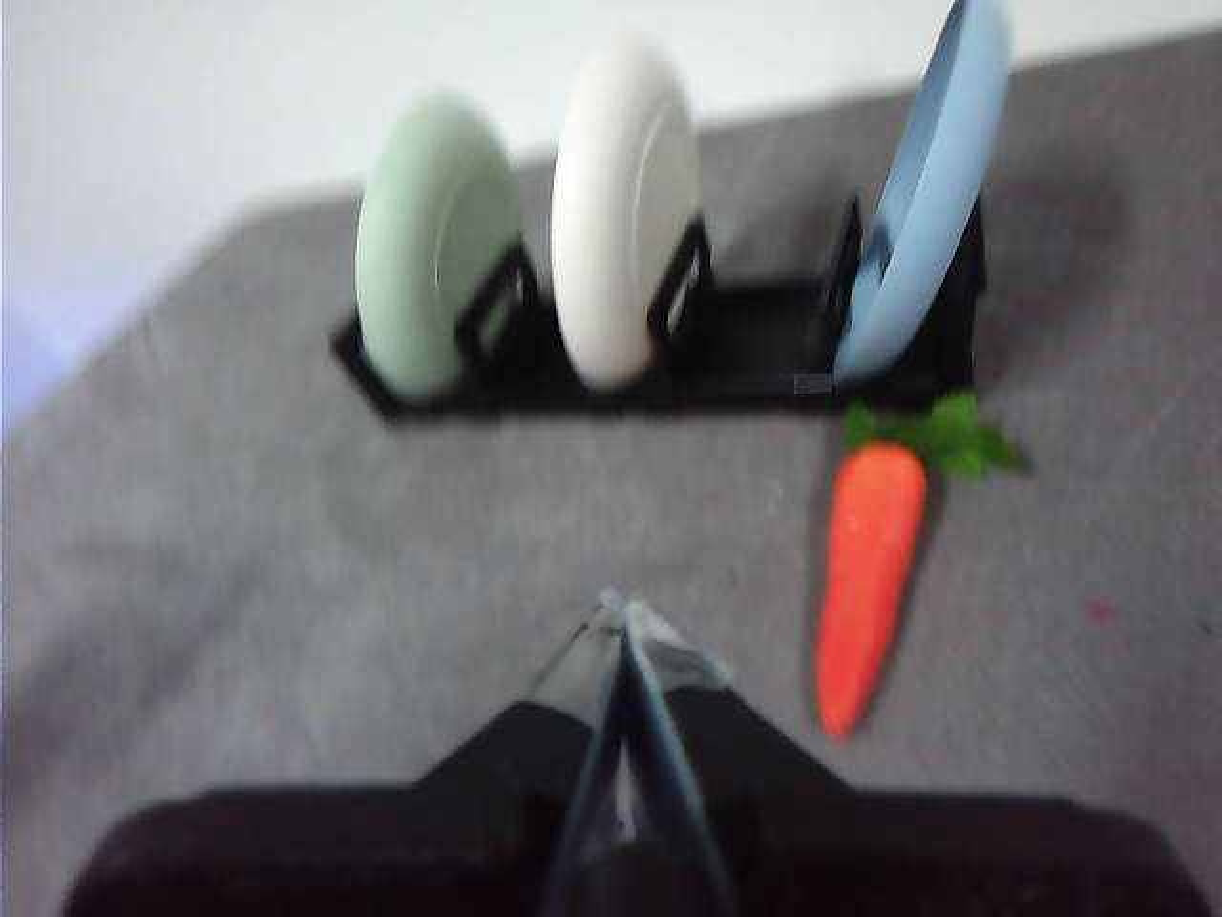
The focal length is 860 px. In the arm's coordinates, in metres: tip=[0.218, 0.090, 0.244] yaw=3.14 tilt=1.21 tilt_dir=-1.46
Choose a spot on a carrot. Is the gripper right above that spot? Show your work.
Carrot: pixel (881, 478)
Where the gripper would land: below the picture
Error right in the picture ≈ 0.070 m
Error up in the picture ≈ 0.207 m
Picture right, in the arm's axes = (cos(yaw), sin(yaw)) = (cos(3.14), sin(3.14)) = (-1.000, 0.002)
Picture up, in the arm's axes = (-sin(yaw), cos(yaw)) = (-0.002, -1.000)
Move = error right * picture right + error up * picture up = 0.070 * (-1.000, 0.002) + 0.207 * (-0.002, -1.000) = (-0.070, -0.207) m
Target = tip + move = (0.218, 0.090) + (-0.070, -0.207) = (0.148, -0.117) m
Distance to move = sqrt((-0.070)^2 + (-0.207)^2) = 0.219 m
Lined up (within 0.02 m)? 0.219 >= 0.02, so no
